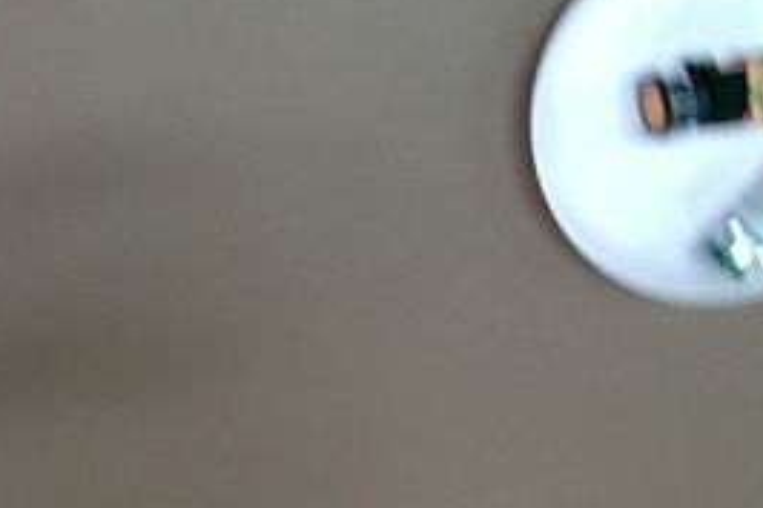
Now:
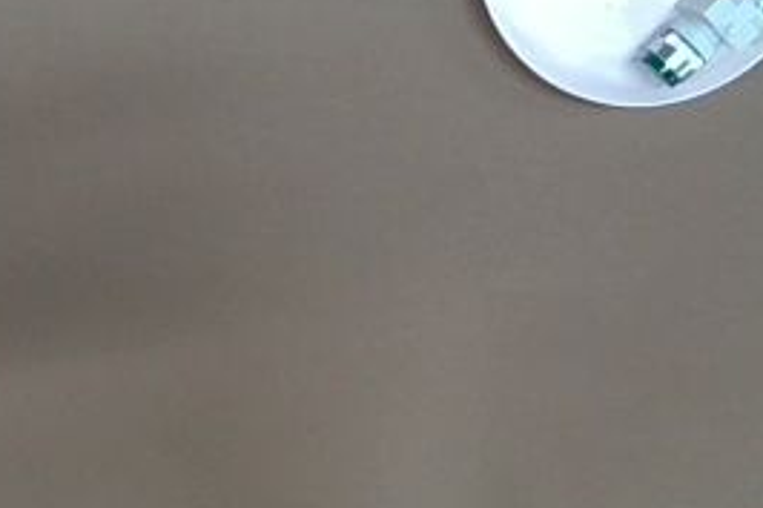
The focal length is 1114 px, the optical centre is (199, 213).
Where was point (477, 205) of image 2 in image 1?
[526, 394]
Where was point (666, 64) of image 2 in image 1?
[733, 258]
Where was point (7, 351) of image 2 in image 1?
out of view
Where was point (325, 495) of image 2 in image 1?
out of view
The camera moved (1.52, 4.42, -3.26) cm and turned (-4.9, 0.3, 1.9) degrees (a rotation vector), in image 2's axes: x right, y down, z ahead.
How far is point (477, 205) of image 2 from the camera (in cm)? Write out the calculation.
In image 1: (526, 394)
Lens distortion: small
Without the rotation = (526, 394) rotated by (4.9, -0.3, -1.9) degrees = (521, 286)
Shift in y = 286 - 205 = 81 px
Pixels from centre = 286 - 213 = 73 px
Depth = (focal length * move down - pixels from centre * move ahead) / shift = (1114 * 4.42 - 73 * (-3.26)) / 81 = (4923.88 - (-237.98)) / 81 = 5161.86 / 81 = 63.7 cm
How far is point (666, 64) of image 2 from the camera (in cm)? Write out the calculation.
In image 1: (733, 258)
Lens distortion: small
Without the rotation = (733, 258) rotated by (4.9, -0.3, -1.9) degrees = (726, 145)
Shift in y = 145 - 64 = 81 px
Pixels from centre = 145 - 213 = -68 px
Depth = (focal length * move down - pixels from centre * move ahead) / shift = (1114 * 4.42 - (-68) * (-3.26)) / 81 = (4923.88 - 221.68) / 81 = 4702.2 / 81 = 58.1 cm
